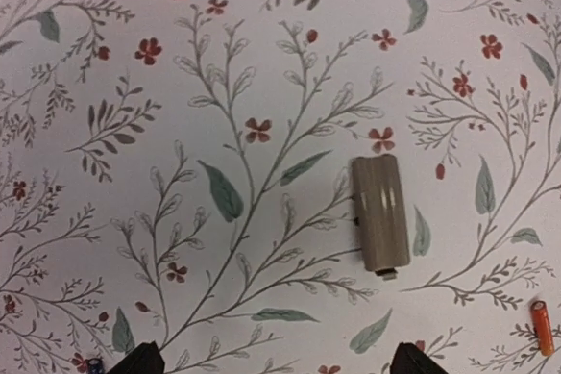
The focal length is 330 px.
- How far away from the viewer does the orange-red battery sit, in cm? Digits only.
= 15.0
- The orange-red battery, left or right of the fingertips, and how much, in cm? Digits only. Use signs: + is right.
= +16.2
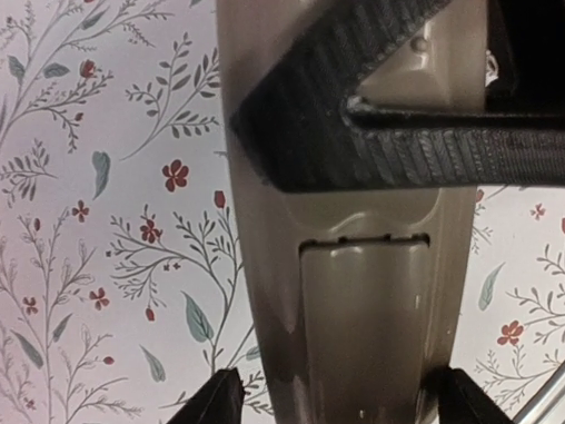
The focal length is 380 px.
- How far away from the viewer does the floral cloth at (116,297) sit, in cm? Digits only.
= 19.7
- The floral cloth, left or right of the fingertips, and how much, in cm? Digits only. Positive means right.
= -13.6
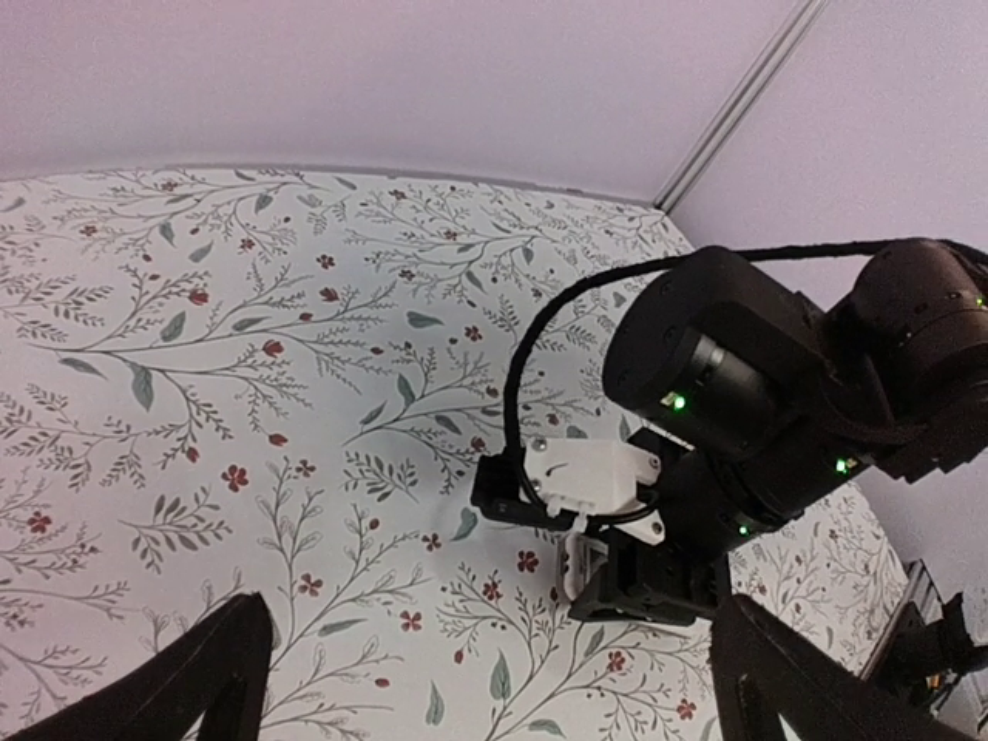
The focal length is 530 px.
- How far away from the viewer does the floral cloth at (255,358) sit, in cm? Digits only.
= 34.7
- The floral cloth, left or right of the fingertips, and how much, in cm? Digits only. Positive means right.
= -16.6
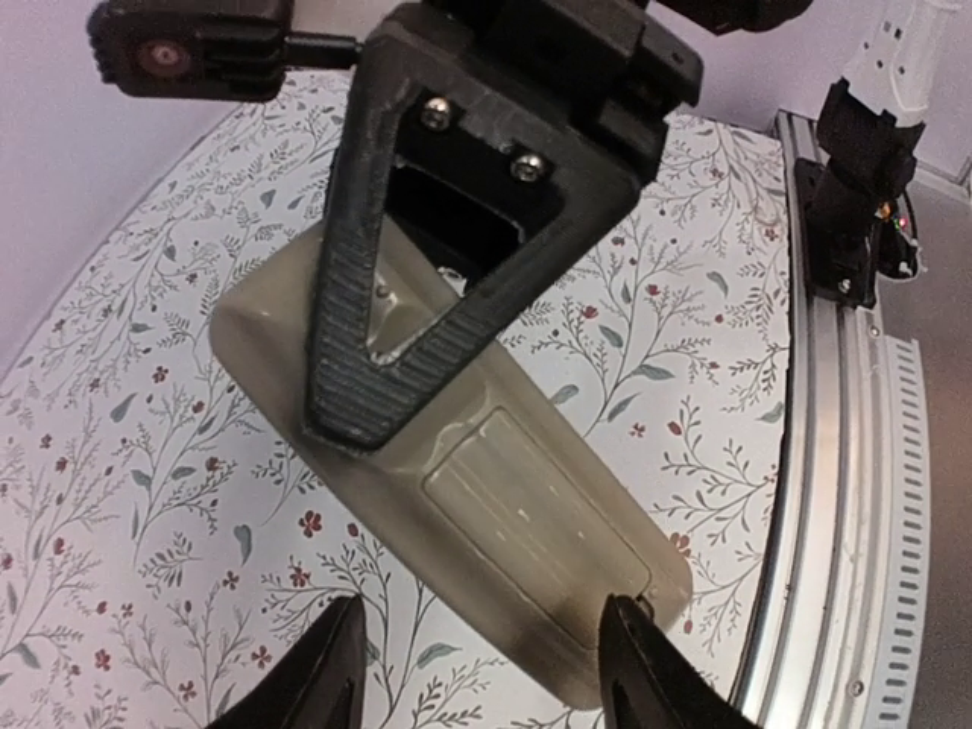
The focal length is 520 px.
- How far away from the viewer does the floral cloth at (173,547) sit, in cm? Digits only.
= 30.1
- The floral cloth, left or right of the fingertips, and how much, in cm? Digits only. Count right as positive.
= -21.5
